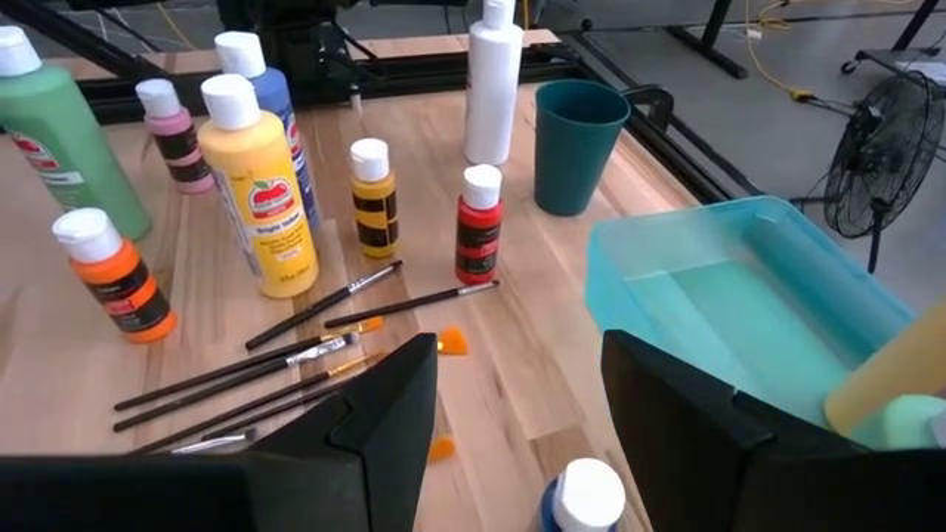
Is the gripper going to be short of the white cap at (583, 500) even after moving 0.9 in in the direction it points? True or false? true
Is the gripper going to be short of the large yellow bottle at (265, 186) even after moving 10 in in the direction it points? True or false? false
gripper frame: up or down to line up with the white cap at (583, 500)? It's down in the gripper's frame.
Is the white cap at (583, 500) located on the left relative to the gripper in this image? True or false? false
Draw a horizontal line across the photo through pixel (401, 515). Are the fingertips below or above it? In the photo, the fingertips are above pixel (401, 515).
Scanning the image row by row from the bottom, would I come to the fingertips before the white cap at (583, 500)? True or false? False.
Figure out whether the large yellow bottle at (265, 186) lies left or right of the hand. Left, as far as I can tell.
